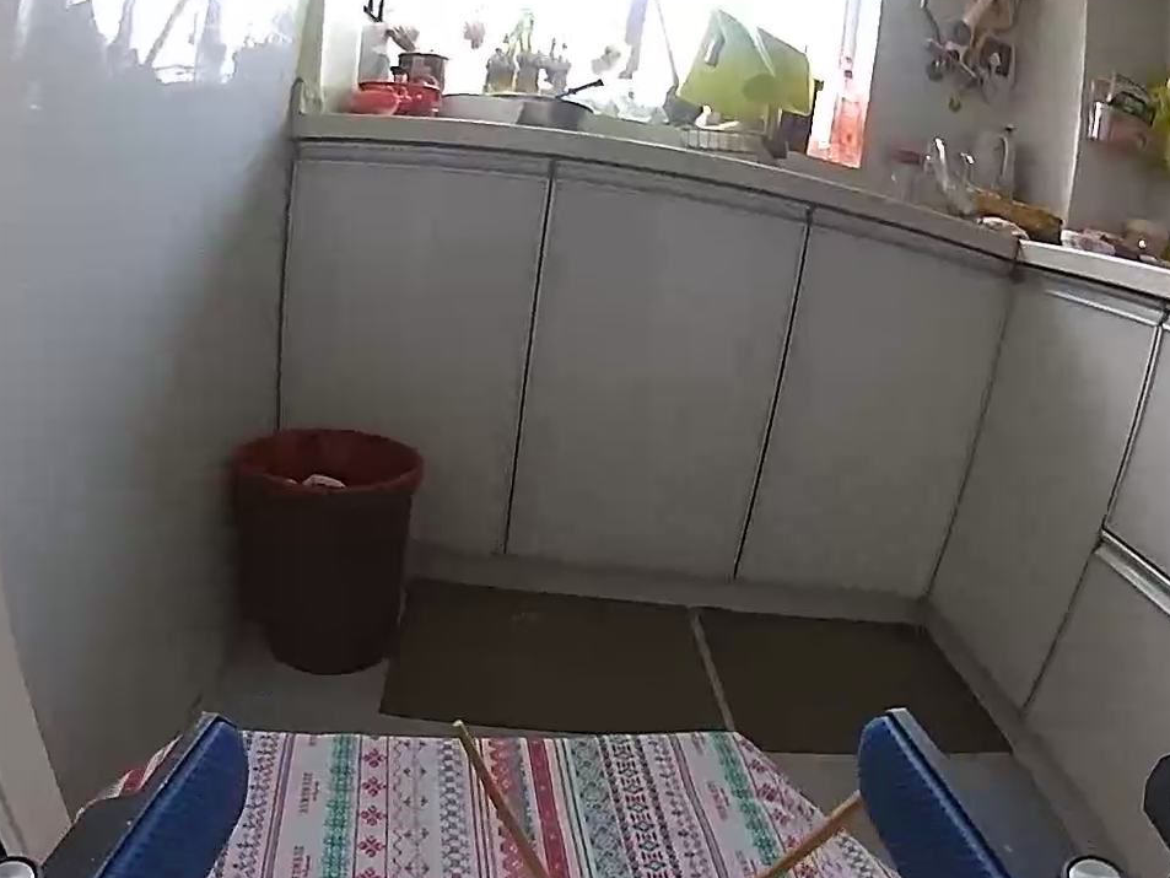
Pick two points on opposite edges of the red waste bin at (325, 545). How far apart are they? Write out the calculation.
Physical size: about 37.1 cm
Edges: (294, 669), (333, 427)
Apparent size = sqrt((333 - 294)^2 + (669 - 427)^2) = 245 px
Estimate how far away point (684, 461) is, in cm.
122.0
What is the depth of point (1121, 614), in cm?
79.6
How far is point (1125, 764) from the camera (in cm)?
73.5
